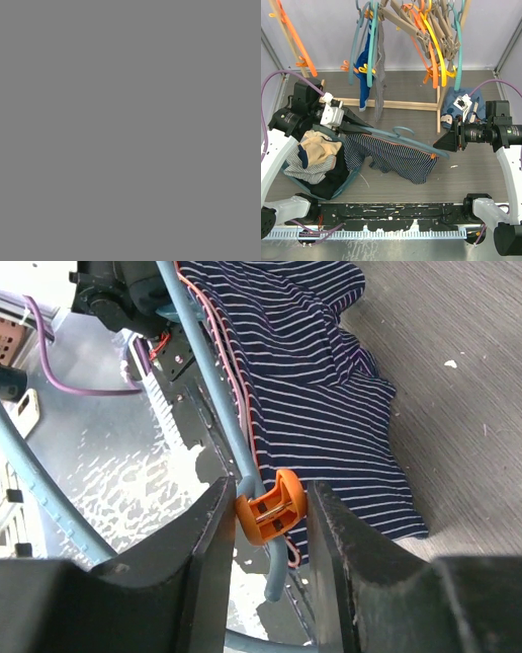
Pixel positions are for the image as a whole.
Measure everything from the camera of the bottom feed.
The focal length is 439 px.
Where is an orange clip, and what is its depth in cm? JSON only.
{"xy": [265, 511], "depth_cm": 14.5}
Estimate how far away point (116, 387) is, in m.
0.69
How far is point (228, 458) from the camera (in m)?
0.52
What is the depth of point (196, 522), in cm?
10.1
